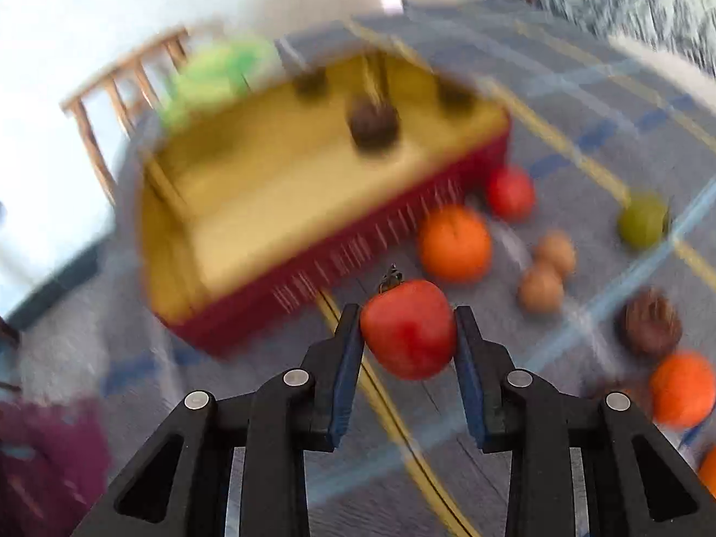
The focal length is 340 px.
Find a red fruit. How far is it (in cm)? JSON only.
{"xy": [408, 337], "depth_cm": 9.6}
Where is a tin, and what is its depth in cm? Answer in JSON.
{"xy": [349, 260], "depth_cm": 17.6}
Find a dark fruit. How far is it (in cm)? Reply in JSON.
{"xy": [649, 321], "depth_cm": 13.2}
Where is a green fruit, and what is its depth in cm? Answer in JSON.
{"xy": [643, 219], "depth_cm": 16.4}
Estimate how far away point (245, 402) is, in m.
0.068
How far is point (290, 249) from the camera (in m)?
0.144
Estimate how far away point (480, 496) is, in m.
0.110
